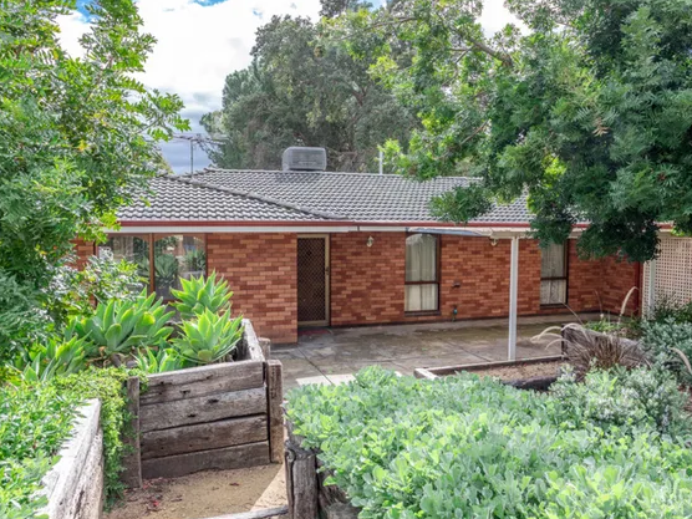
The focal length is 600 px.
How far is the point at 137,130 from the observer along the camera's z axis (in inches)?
173

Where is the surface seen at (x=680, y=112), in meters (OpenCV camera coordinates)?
(2.94, -1.29, 5.17)

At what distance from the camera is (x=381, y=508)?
2570 millimetres

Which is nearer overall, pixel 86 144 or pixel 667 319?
pixel 86 144

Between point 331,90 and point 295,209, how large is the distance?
17.9m

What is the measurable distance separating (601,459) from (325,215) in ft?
31.1

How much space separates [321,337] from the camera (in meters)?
13.3

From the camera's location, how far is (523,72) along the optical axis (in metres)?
6.95

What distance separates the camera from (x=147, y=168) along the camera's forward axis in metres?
4.53

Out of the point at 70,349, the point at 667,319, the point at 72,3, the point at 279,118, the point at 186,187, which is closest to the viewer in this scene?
the point at 72,3

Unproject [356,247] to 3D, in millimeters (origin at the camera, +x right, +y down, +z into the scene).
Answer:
(273, -285, 14464)

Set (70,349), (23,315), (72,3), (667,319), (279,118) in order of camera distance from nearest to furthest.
(23,315) → (72,3) → (70,349) → (667,319) → (279,118)

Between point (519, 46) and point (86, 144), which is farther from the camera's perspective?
point (519, 46)

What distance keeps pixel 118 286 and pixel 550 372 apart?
5.73 metres

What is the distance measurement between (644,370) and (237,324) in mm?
4031

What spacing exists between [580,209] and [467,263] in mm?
8481

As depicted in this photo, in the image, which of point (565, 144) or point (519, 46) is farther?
point (519, 46)

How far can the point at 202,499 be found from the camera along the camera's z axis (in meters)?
5.03

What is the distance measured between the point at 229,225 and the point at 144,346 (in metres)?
4.86

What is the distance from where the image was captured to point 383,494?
2.59 metres

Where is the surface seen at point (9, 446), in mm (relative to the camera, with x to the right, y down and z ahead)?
(-1714, 960, 3180)

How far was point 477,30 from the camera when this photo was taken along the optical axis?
28.0ft

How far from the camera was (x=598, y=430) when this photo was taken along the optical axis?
316 centimetres
